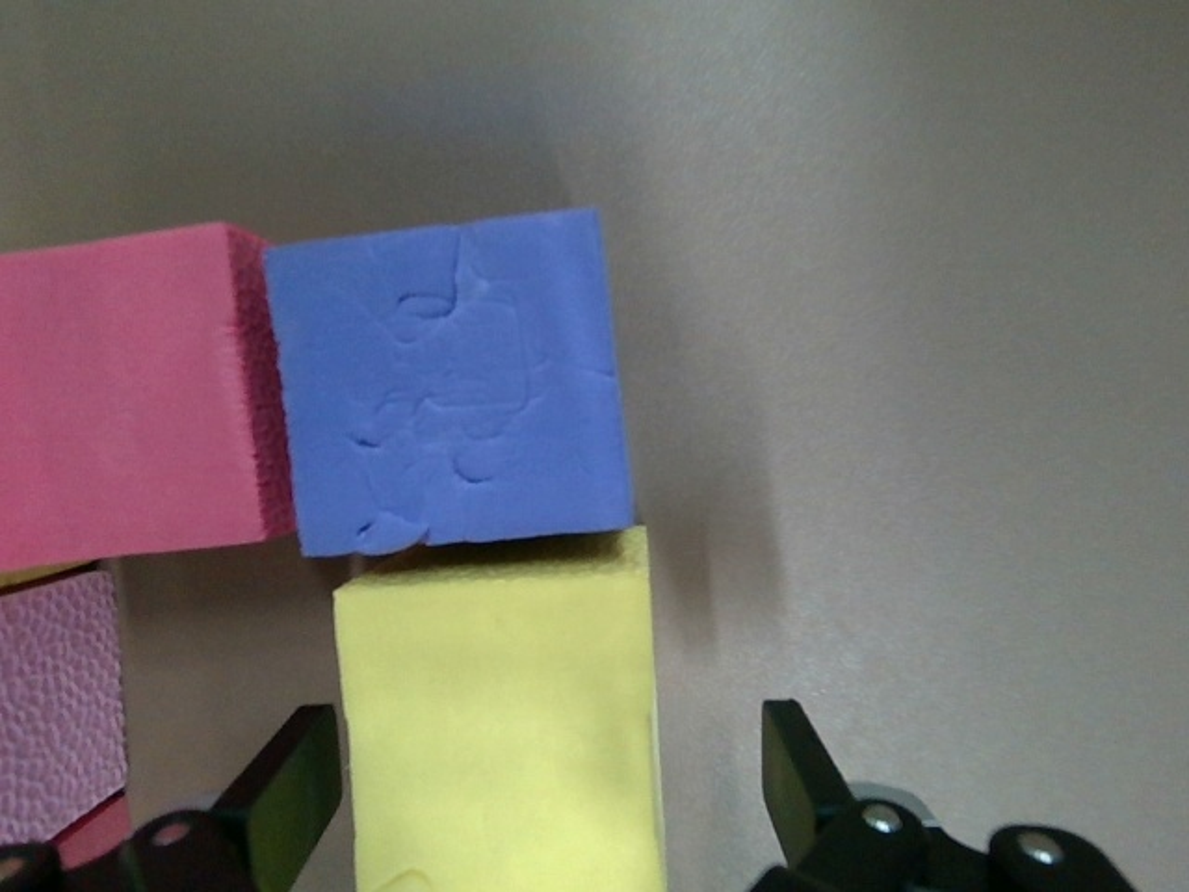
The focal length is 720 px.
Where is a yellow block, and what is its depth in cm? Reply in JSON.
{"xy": [502, 718], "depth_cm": 13.5}
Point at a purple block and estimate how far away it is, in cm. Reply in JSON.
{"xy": [448, 381], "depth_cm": 13.2}
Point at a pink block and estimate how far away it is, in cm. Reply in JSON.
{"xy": [56, 707], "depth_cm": 17.6}
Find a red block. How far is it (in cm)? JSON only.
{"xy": [123, 420], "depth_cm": 13.5}
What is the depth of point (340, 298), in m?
0.132
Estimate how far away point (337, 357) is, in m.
0.133
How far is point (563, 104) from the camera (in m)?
0.188
